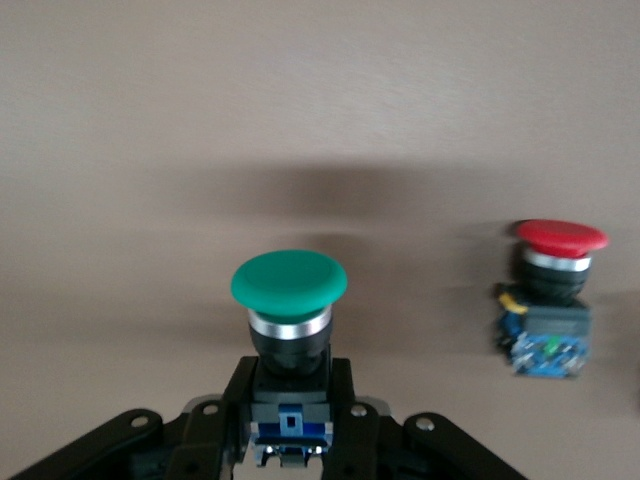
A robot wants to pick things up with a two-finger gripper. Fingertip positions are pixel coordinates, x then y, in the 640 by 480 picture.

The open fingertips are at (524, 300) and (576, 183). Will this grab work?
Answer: No

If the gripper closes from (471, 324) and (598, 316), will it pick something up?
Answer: Yes

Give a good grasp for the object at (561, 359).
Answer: [[478, 290], [590, 294]]

